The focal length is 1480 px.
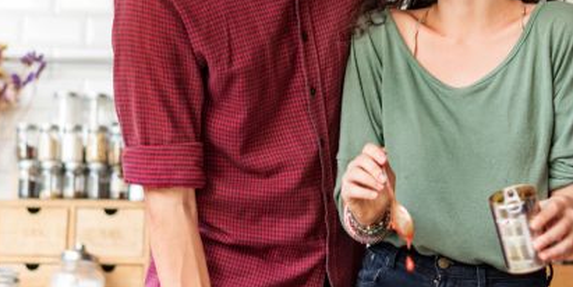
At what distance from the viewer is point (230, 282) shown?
2562 mm

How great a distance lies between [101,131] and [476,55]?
275 cm

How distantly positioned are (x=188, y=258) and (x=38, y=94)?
313cm

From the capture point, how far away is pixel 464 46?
2.59 metres

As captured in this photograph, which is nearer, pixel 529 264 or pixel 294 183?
pixel 529 264

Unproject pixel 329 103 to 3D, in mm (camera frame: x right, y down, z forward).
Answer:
(76, -70, 2591)

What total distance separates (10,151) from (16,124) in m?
0.10

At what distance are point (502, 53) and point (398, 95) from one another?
196 millimetres

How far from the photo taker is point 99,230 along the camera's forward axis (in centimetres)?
500

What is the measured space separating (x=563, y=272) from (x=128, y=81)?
2.64 meters

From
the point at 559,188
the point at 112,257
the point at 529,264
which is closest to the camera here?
the point at 529,264

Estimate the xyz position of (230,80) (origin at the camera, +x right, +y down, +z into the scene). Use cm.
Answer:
(-10, -11, 254)

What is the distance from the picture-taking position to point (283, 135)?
101 inches

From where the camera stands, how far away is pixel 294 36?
259 centimetres

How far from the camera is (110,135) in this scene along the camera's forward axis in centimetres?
517

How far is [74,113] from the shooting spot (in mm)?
5297

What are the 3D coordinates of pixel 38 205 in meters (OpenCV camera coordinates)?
(-0.84, 0.21, 5.06)

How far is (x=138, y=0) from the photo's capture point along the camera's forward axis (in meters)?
2.49

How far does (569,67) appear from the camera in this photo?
2465 mm

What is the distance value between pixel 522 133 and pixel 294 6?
470mm

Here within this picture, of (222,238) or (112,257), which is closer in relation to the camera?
(222,238)

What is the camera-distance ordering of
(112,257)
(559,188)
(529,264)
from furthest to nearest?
(112,257)
(559,188)
(529,264)

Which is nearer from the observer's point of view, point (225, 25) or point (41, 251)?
point (225, 25)
